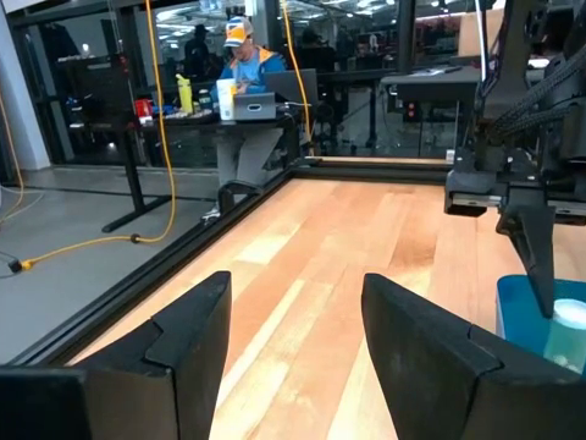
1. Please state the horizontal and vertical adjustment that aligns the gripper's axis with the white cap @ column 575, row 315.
0.187 m right and 0.084 m down.
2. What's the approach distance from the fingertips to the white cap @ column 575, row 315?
Something like 0.117 m.
